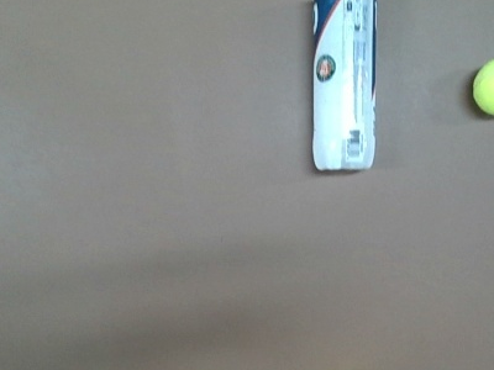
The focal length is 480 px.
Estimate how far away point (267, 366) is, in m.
0.689
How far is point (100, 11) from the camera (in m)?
0.600
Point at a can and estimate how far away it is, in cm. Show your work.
Position in the image: (343, 6)
Opposite edges: (314, 71), (375, 72)
Span in the image = √((375 − 314)² + (72 − 71)²) = 61 px
True span ≈ 7.0 cm
Distance = focal length × true span ÷ span in the image = 480 × 7.0 ÷ 61 = 55.1 cm
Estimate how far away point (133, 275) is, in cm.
66.7
